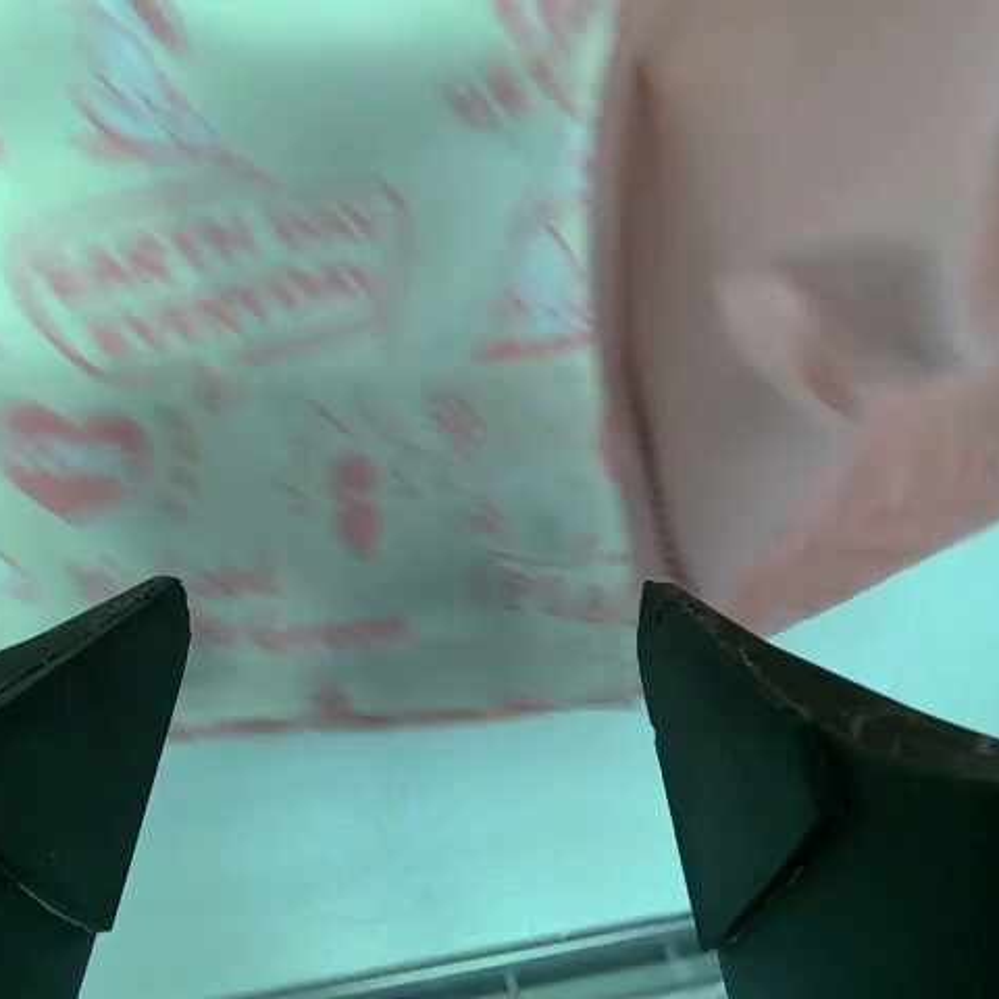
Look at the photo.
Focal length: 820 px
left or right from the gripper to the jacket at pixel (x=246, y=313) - Left.
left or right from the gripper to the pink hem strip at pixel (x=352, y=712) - Left.
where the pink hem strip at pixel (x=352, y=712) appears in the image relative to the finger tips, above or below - Below.
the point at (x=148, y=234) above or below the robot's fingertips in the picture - Above.
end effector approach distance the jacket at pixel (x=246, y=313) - 2 inches.
